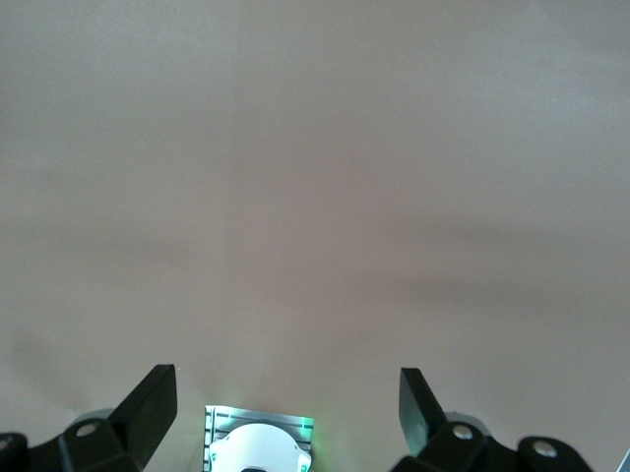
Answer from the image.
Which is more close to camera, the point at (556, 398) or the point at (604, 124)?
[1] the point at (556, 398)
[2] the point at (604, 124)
2

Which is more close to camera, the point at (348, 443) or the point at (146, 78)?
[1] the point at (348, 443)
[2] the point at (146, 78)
2

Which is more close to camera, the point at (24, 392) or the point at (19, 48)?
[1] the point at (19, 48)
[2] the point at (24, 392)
1

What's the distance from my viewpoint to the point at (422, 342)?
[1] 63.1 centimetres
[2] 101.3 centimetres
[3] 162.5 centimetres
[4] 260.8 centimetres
1

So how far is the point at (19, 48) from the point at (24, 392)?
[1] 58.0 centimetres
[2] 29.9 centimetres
1

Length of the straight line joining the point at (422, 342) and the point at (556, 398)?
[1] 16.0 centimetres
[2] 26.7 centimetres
2

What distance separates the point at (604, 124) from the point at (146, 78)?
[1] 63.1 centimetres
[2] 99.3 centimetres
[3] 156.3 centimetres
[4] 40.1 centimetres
1

